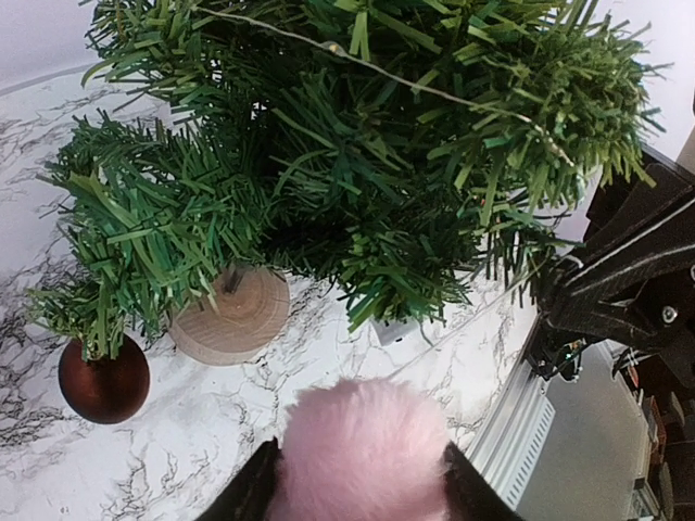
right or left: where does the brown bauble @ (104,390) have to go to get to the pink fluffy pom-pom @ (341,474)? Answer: right
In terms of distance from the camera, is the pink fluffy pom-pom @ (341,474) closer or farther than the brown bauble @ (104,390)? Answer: closer
